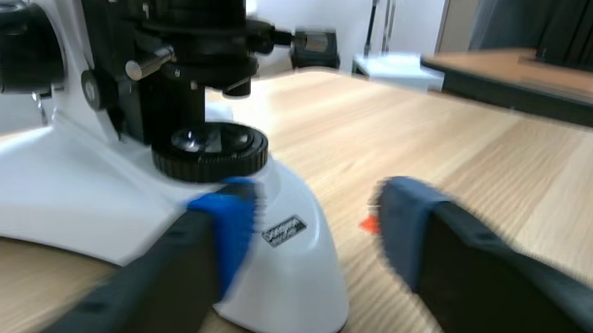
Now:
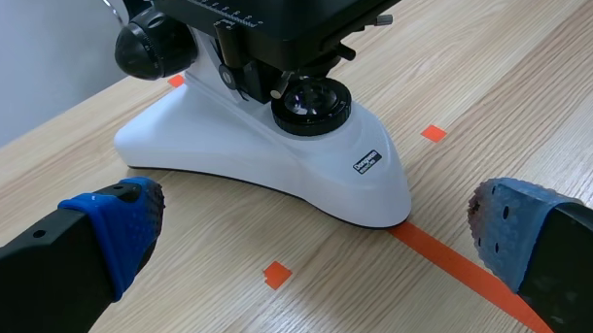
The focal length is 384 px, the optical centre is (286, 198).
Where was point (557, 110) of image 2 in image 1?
[511, 213]
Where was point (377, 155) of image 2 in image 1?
[300, 225]
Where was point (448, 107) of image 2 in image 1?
hidden
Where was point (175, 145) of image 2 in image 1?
[1, 194]
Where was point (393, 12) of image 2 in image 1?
[326, 116]
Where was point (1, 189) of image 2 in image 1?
out of view
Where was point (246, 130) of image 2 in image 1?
[112, 177]
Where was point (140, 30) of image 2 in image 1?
out of view
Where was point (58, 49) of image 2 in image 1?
out of view
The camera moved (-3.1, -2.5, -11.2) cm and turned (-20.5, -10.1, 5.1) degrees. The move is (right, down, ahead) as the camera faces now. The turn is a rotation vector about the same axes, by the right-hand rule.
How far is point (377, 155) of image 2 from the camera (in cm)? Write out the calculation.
Match in image 1: (300, 225)
Lens distortion: small
Without the rotation = (300, 225) rotated by (20.5, 10.1, -5.1) degrees = (368, 79)
Disparity in y = 79 - 155 = -76 px
Pixels from centre = 79 - 198 = -119 px
Depth = (focal length * move down - pixels from centre * move ahead) / disparity = (384 * (-2.5) - (-119) * (-11.2)) / (-76) = (-960 - 1332.8) / (-76) = -2292.8 / (-76) = 30.2 cm
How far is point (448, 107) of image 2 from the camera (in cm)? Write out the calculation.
Match in image 1: hidden, so can't triangulate
Depth ≈ 40.5 cm
